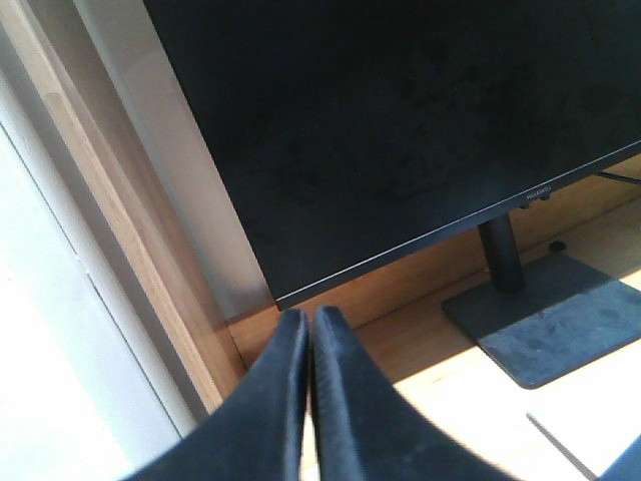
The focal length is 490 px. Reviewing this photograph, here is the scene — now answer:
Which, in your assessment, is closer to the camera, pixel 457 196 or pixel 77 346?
pixel 77 346

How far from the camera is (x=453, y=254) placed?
657 mm

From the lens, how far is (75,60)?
1.284 ft

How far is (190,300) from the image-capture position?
0.440 meters

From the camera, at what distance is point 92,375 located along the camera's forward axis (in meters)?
0.382

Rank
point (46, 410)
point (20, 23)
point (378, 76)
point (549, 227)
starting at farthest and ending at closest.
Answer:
1. point (549, 227)
2. point (378, 76)
3. point (46, 410)
4. point (20, 23)

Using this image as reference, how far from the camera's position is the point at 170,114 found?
575 mm

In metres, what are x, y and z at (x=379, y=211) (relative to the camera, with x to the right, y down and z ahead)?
(0.063, -0.006, 0.439)

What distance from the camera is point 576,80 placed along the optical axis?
0.446 m

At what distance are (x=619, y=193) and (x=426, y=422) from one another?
2.482 ft

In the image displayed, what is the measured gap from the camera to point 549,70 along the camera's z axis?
0.438 m

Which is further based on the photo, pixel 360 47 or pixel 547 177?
pixel 547 177

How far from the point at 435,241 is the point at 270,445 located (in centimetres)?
40.9

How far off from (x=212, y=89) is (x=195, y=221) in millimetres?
254

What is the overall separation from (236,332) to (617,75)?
1.610ft

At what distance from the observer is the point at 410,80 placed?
0.417 metres

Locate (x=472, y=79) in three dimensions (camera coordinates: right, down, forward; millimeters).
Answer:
(140, -119, 427)

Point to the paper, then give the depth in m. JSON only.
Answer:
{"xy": [591, 433], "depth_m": 0.395}
